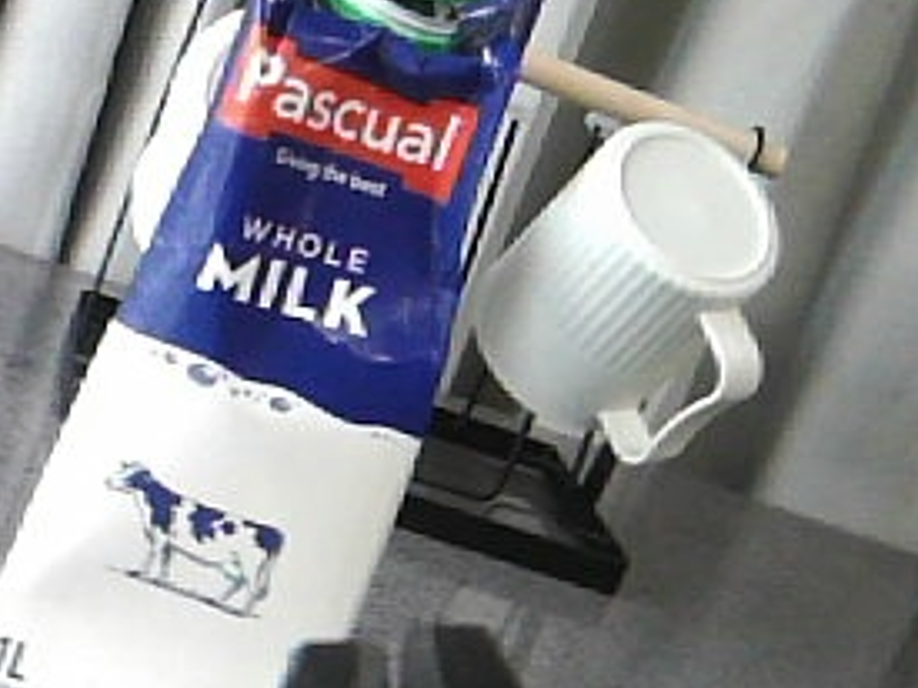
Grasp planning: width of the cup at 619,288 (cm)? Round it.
12 cm
